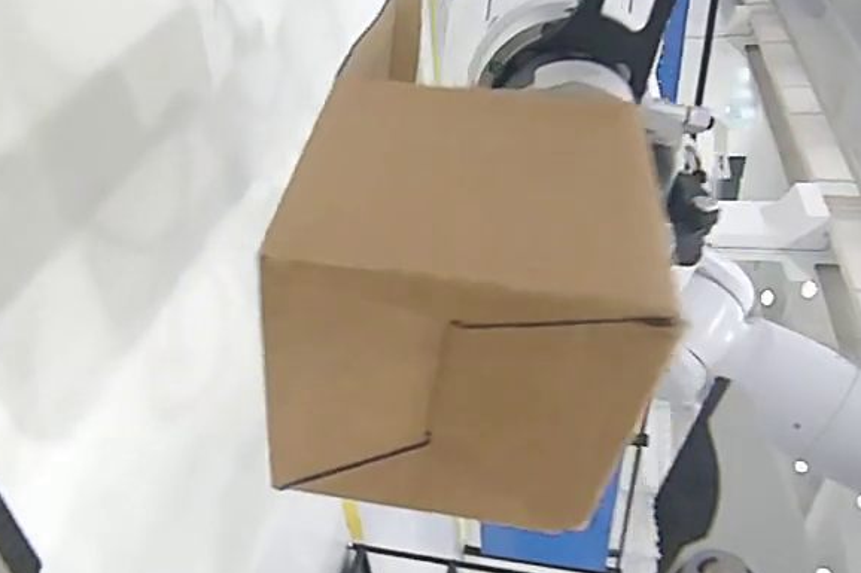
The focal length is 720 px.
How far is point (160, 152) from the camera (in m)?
0.292
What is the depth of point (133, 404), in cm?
29.4
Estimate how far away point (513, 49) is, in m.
0.296
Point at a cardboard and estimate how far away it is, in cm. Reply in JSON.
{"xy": [466, 290], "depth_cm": 13.3}
